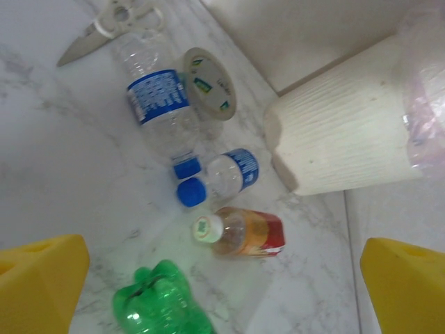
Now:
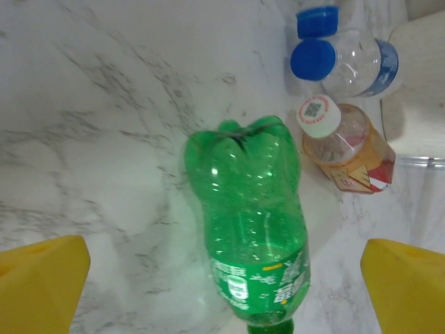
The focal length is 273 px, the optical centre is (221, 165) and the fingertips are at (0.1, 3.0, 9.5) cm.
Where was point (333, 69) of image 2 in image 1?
[207, 195]
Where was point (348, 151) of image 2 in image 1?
[239, 241]
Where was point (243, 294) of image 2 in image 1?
out of view
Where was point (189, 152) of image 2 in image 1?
[116, 305]
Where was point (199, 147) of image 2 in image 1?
[120, 303]
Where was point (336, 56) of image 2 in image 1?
[206, 185]
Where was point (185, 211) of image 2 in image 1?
out of view
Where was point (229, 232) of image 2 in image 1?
out of view
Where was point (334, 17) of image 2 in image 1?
[196, 164]
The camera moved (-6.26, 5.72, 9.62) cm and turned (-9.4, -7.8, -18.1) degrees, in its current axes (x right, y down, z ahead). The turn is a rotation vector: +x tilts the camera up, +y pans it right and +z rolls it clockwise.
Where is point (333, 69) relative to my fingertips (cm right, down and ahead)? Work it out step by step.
Same point in image 1: (207, 195)
Lens distortion: small
With the camera's turn undone = (207, 195) rotated by (9.4, 7.8, 18.1) degrees = (242, 151)
Parallax in x = 242 - 333 = -91 px
Pixels from centre = 242 - 221 = 21 px
Depth = (focal length * move right - pixels from centre * move ahead) / parallax = (273 * (-6.26) - 21 * 9.62) / (-91) = (-1708.98 - 202.02) / (-91) = -1911 / (-91) = 21.0 cm
Right of the camera = (x - centre x) * depth / focal length = (333 - 221) * 21.0 / 273 = 8.6 cm
Down from the camera = (y - centre y) * depth / focal length = (69 - 165) * 21.0 / 273 = -7.4 cm
Offset = (right, down, depth) - fingertips = (8.6, -7.4, 21.0) - (0.1, 3.0, 9.5) = (8.5, -10.4, 11.5) cm
Between the fingers? no
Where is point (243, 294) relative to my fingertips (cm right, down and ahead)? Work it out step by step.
Same point in image 1: out of view, so can't triangulate
Depth: about 14.3 cm
Right of the camera = (x - centre x) * depth / focal length = (243 - 221) * 14.3 / 273 = 1.2 cm
Down from the camera = (y - centre y) * depth / focal length = (294 - 165) * 14.3 / 273 = 6.8 cm
Offset = (right, down, depth) - fingertips = (1.2, 6.8, 14.3) - (0.1, 3.0, 9.5) = (1.1, 3.8, 4.8) cm
Between the fingers? no
